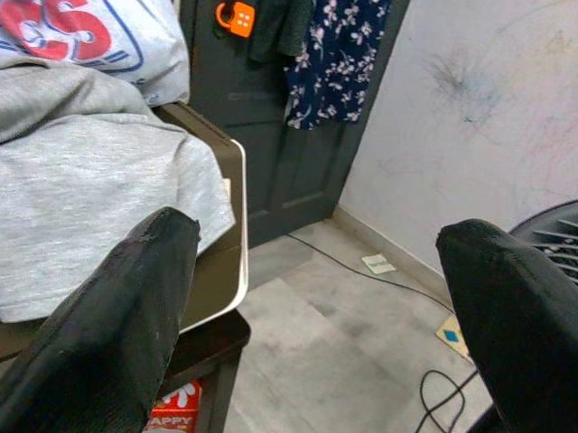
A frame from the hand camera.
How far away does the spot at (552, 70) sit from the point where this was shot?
39.6 in.
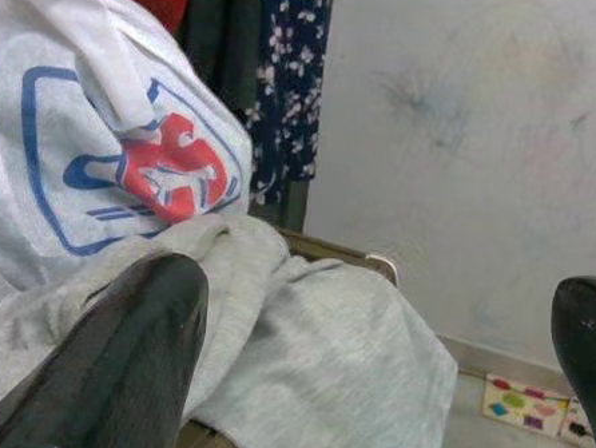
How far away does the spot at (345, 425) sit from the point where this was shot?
10.9 in.
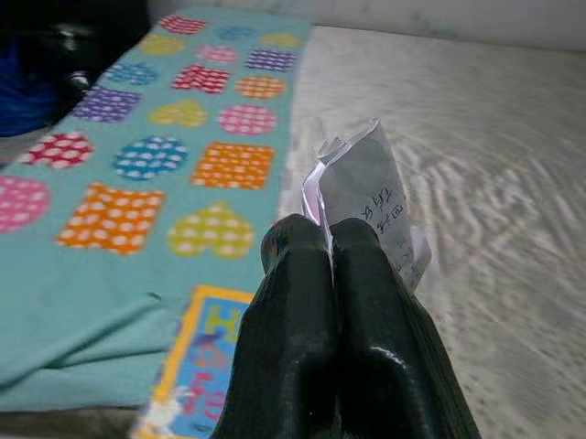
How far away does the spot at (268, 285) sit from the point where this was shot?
2.8 in.
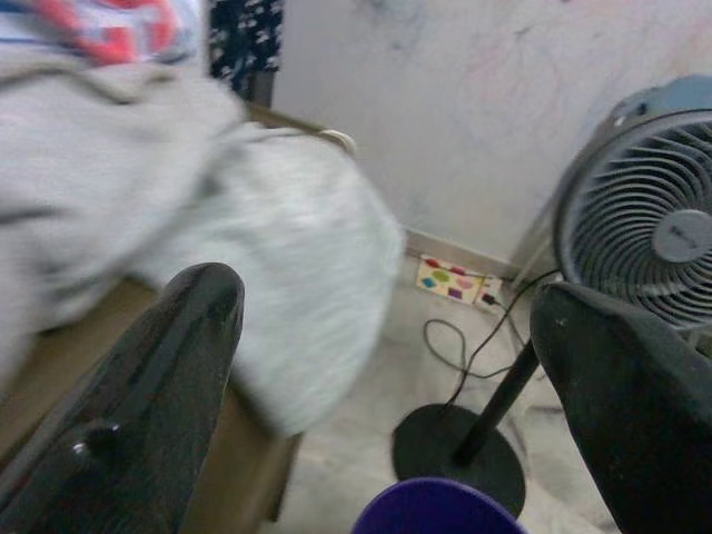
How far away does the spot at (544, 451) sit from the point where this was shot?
41.6 in.
